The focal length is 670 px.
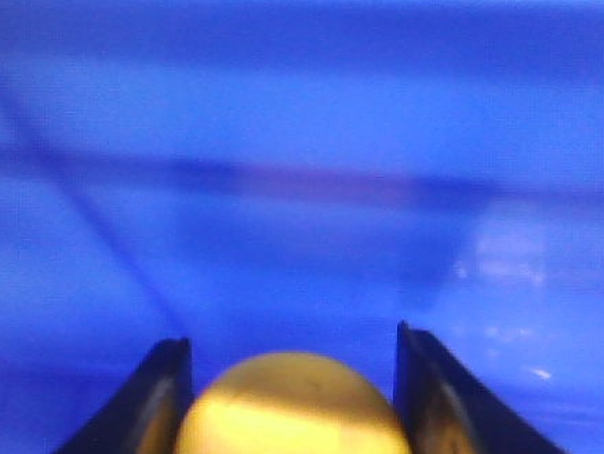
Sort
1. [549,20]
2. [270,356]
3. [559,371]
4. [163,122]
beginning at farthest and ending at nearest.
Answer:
[559,371]
[270,356]
[163,122]
[549,20]

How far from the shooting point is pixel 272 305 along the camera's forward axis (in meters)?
0.13

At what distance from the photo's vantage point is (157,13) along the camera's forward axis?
0.06 metres

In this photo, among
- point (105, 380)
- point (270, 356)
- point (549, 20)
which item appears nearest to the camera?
point (549, 20)

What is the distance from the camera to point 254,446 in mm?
91

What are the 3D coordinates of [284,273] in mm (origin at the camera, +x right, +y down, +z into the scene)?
(-3, 8, 114)

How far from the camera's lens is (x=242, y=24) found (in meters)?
0.06

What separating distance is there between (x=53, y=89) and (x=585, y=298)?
0.295ft

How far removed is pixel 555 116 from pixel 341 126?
22mm

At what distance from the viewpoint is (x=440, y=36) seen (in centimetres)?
6.0

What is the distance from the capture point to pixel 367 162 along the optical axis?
0.262ft

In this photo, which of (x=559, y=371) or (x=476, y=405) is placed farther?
(x=559, y=371)

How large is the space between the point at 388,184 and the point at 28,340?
0.377 ft

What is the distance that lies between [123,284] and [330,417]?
0.05 metres

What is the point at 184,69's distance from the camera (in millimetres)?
70

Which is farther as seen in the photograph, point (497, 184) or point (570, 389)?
point (570, 389)

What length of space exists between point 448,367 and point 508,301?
2.4 centimetres

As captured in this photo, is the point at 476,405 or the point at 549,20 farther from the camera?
the point at 476,405

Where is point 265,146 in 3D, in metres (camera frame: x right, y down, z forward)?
(-0.004, -0.010, 0.080)

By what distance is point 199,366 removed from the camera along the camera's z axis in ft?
0.55

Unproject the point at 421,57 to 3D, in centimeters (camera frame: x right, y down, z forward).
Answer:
(1.1, -1.6, 6.2)

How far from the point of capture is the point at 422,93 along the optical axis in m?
0.07
